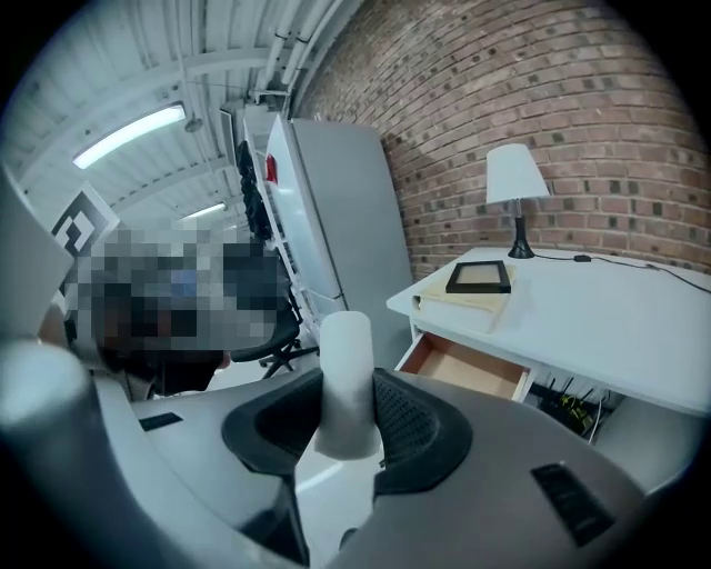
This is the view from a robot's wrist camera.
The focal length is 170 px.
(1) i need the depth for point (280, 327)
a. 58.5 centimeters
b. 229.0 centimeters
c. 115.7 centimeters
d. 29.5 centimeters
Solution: c
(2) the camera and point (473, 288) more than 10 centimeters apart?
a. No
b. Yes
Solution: b
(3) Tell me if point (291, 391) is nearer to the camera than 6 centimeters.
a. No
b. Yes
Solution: a
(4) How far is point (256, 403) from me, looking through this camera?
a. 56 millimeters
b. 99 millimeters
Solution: a
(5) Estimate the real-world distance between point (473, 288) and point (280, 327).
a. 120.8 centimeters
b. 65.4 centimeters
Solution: a
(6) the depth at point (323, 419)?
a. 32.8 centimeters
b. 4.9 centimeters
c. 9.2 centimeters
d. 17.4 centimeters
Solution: c
